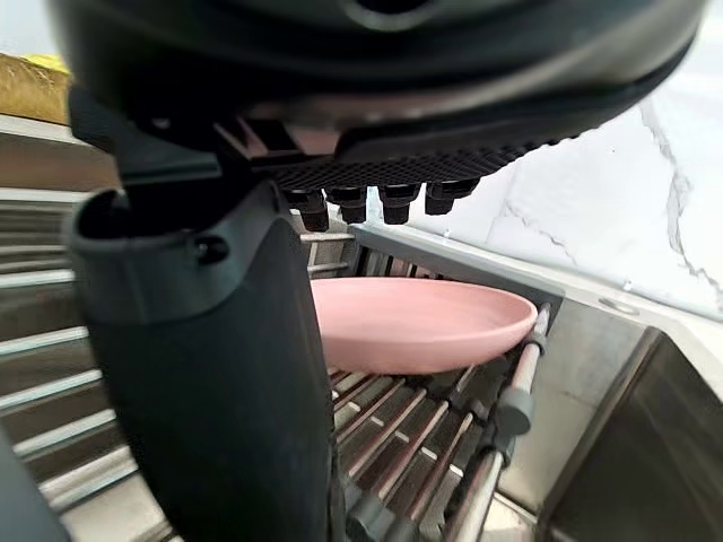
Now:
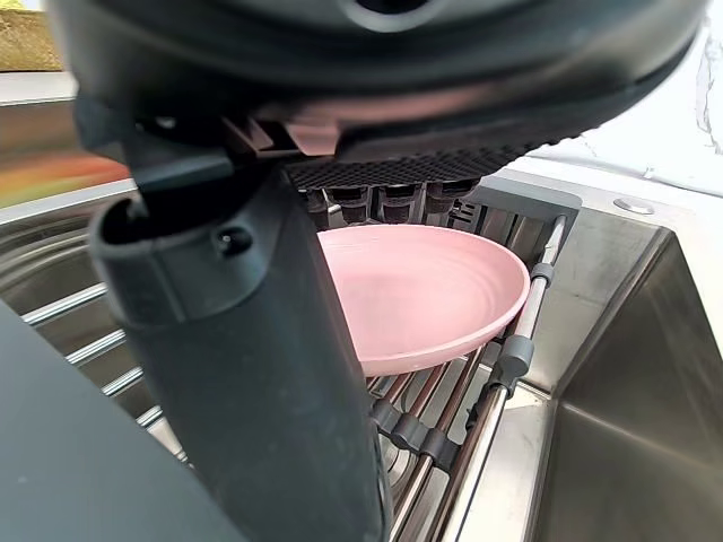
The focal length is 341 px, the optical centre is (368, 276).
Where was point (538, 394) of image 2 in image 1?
[521, 514]
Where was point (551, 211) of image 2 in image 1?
[536, 297]
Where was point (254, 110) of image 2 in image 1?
on the gripper
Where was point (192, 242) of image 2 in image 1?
on the gripper
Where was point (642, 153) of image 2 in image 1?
[619, 265]
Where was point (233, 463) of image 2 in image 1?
moved
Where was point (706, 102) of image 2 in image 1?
[677, 227]
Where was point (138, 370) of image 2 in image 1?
hidden
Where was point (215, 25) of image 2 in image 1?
on the gripper
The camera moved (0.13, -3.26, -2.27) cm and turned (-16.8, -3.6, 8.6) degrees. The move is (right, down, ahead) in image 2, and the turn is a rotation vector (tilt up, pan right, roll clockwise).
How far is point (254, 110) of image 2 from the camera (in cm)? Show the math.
Same point in image 1: it moves with the camera, so can't triangulate
Estimated depth ≈ 4.8 cm
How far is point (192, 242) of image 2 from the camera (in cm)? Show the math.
Same point in image 1: it moves with the camera, so can't triangulate
Estimated depth ≈ 4.6 cm
